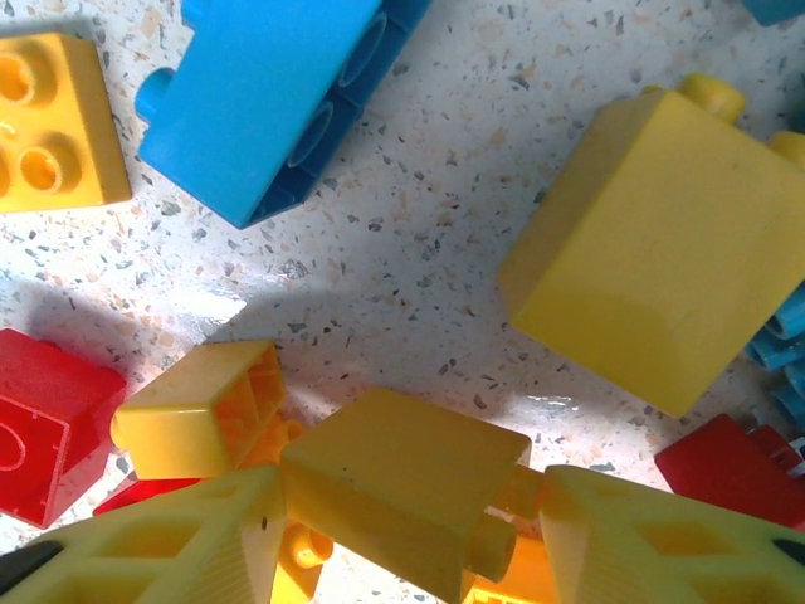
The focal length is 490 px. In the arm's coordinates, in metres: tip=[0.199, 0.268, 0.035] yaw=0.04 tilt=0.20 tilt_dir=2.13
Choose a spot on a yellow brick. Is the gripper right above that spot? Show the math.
Yellow brick: at (194, 422)
Going straight down, the gripper lands at: (411, 489)
Error right in the picture ≈ -0.038 m
Error up in the picture ≈ 0.016 m
Picture right, in the arm's axes = (cos(yaw), sin(yaw)) = (cos(0.04), sin(0.04)) = (0.999, 0.040)
Picture up, in the arm's axes = (-sin(yaw), cos(yaw)) = (-0.040, 0.999)
Move = error right · picture right + error up · picture up = -0.038 · (0.999, 0.040) + 0.016 · (-0.040, 0.999) = (-0.039, 0.014) m
Goal = tip + move = (0.199, 0.268) + (-0.039, 0.014) = (0.160, 0.282) m
Length of the move = √((-0.039)² + 0.014²) = 0.041 m
Lined up (within 0.02 m)? 0.041 ≥ 0.02, so no
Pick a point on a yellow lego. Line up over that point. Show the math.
Yellow lego: at (644, 271)
Going straight down, the gripper lands at: (411, 489)
Error right in the picture ≈ 0.035 m
Error up in the picture ≈ 0.044 m
Picture right, in the arm's axes = (cos(yaw), sin(yaw)) = (cos(0.04), sin(0.04)) = (0.999, 0.040)
Picture up, in the arm's axes = (-sin(yaw), cos(yaw)) = (-0.040, 0.999)
Move = error right · picture right + error up · picture up = 0.035 · (0.999, 0.040) + 0.044 · (-0.040, 0.999) = (0.033, 0.045) m
Goal = tip + move = (0.199, 0.268) + (0.033, 0.045) = (0.232, 0.313) m
Length of the move = √(0.033² + 0.045²) = 0.056 m
Lined up before the move (within 0.02 m)? 0.056 ≥ 0.02, so no
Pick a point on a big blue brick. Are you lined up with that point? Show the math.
Big blue brick: at (274, 78)
Going straight down, the gripper lands at: (411, 489)
Error right in the picture ≈ -0.017 m
Error up in the picture ≈ 0.071 m
Picture right, in the arm's axes = (cos(yaw), sin(yaw)) = (cos(0.04), sin(0.04)) = (0.999, 0.040)
Picture up, in the arm's axes = (-sin(yaw), cos(yaw)) = (-0.040, 0.999)
Move = error right · picture right + error up · picture up = -0.017 · (0.999, 0.040) + 0.071 · (-0.040, 0.999) = (-0.020, 0.070) m
Goal = tip + move = (0.199, 0.268) + (-0.020, 0.070) = (0.179, 0.338) m
Length of the move = √((-0.020)² + 0.070²) = 0.073 m
Lined up (within 0.02 m)? 0.073 ≥ 0.02, so no
